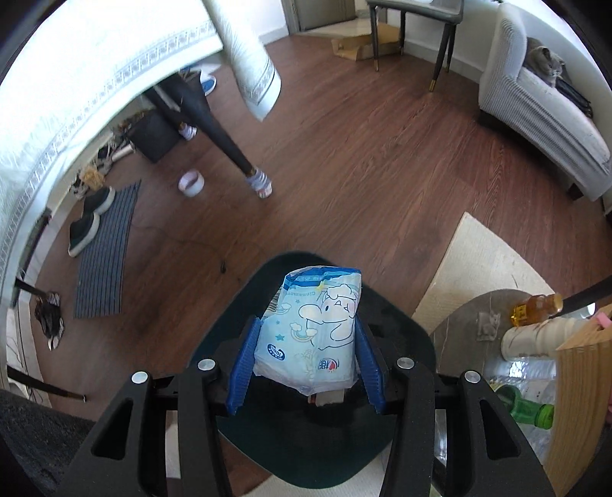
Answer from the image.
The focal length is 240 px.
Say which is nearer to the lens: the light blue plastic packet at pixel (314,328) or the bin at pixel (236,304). The light blue plastic packet.
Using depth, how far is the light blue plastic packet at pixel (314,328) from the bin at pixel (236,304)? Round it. 15 cm.
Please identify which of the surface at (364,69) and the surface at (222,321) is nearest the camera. The surface at (222,321).
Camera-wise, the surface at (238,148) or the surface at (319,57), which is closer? The surface at (238,148).
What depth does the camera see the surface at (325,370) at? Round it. 11 cm.
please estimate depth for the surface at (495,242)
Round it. 49 cm.
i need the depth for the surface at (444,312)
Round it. 46 cm.
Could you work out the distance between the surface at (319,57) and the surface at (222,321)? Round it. 146 cm.
